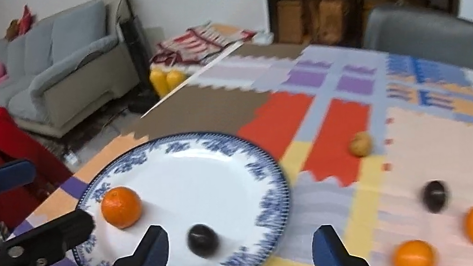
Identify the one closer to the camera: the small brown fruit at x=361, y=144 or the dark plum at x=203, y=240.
Of the small brown fruit at x=361, y=144 and the dark plum at x=203, y=240, nearest the camera position is the dark plum.
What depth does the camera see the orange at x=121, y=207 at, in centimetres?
The range from the camera to the orange at x=121, y=207 is 23.9 cm.
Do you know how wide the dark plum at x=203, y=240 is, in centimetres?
The dark plum at x=203, y=240 is roughly 2.8 cm across.
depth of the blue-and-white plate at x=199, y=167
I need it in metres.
The blue-and-white plate at x=199, y=167 appears at a camera distance of 0.311 m.
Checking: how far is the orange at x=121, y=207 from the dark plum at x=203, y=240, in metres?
The distance of the orange at x=121, y=207 from the dark plum at x=203, y=240 is about 0.084 m.
